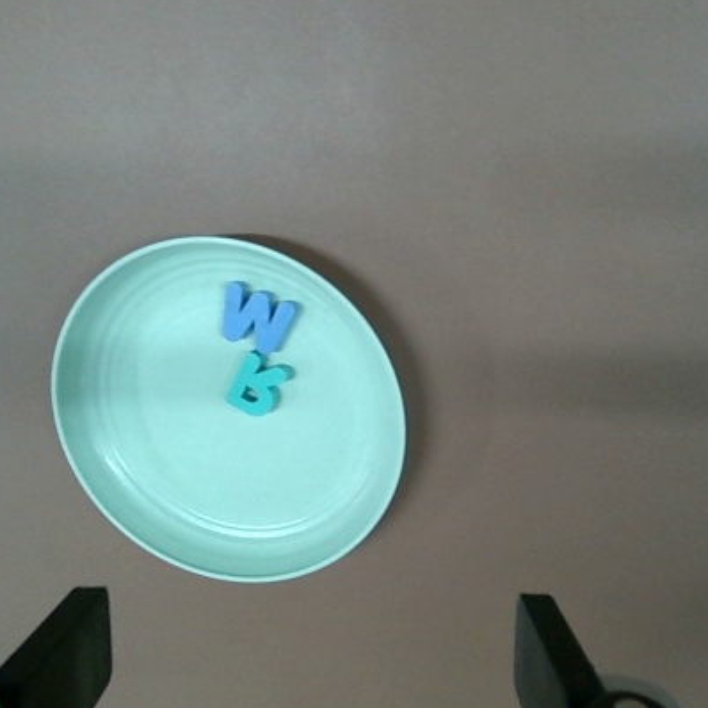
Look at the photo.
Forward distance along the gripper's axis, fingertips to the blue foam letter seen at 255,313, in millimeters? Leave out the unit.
206
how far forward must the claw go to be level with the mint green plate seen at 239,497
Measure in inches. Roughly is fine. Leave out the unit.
9
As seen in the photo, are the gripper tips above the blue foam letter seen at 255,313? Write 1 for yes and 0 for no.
0
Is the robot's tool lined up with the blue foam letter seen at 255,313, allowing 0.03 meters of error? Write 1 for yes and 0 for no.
0
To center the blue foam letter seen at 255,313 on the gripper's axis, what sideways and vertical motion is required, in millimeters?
44 left and 72 up
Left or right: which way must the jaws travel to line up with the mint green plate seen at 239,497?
left
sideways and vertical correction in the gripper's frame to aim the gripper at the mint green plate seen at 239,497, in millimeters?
60 left and 36 down
